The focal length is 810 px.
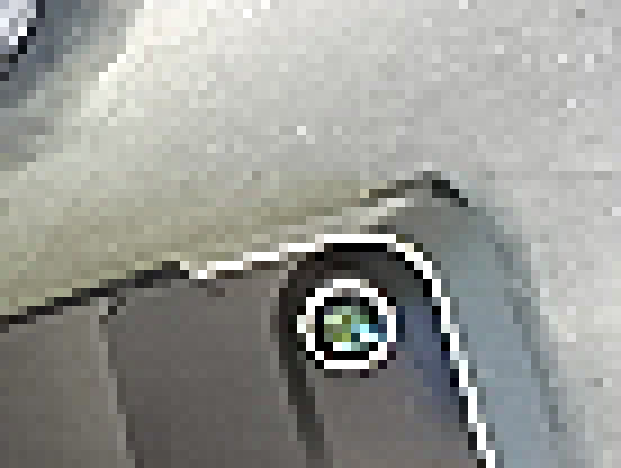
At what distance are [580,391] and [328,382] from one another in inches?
12.47

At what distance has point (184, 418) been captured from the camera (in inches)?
20.68

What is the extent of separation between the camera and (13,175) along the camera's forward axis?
2.883 feet

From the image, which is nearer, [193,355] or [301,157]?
[193,355]

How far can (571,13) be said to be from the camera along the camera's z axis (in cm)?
72.4

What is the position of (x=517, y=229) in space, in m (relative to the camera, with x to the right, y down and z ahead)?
(0.171, -0.002, 0.739)

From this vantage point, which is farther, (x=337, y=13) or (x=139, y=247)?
(x=139, y=247)

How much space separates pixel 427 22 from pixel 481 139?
4.44 inches

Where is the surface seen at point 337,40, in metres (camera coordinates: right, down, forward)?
(0.021, -0.176, 0.776)

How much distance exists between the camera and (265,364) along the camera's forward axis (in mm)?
508

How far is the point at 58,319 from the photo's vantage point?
0.63m

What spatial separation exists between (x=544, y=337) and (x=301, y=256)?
1.024 feet

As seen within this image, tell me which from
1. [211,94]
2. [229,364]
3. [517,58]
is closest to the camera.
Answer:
[229,364]

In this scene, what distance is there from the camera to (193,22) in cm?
81.3

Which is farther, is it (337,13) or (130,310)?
(337,13)

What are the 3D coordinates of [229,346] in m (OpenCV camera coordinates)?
(-0.052, 0.072, 0.517)

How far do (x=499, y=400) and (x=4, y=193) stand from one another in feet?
2.00

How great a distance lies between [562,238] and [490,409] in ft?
0.93

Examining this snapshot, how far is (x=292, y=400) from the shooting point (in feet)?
1.64

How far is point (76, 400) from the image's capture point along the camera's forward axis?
23.81 inches

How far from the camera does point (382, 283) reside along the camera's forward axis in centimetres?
48.4

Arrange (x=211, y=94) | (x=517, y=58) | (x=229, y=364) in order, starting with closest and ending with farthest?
(x=229, y=364) → (x=517, y=58) → (x=211, y=94)

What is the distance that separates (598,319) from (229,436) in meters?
0.35
